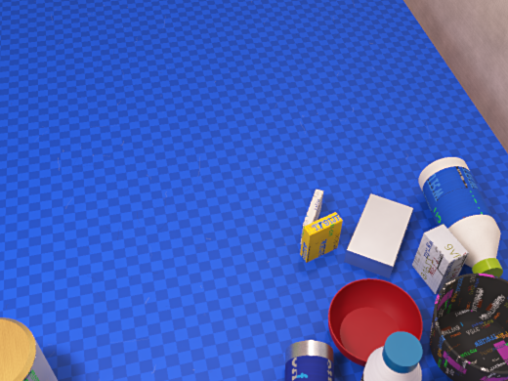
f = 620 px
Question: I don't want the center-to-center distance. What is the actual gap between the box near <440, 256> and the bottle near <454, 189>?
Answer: roughly 0.9 centimeters

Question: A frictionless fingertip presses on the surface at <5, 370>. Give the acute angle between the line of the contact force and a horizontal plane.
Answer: roughly 90 degrees

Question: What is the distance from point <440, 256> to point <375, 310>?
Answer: roughly 9.0 centimeters

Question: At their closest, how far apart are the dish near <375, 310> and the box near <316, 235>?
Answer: roughly 6.2 centimeters

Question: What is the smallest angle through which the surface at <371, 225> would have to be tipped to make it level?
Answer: roughly 0 degrees

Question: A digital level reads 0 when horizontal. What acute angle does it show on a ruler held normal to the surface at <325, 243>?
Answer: roughly 0 degrees

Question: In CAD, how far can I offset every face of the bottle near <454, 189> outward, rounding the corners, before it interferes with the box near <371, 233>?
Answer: roughly 2.0 centimeters

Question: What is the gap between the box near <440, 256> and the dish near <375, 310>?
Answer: roughly 4.6 centimeters

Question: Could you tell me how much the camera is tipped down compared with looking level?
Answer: roughly 50 degrees

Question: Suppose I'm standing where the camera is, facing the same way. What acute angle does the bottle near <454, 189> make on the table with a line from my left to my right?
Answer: roughly 81 degrees

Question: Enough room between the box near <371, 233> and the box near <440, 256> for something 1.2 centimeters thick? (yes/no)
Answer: yes

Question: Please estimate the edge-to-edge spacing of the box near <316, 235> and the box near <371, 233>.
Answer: roughly 1.3 centimeters

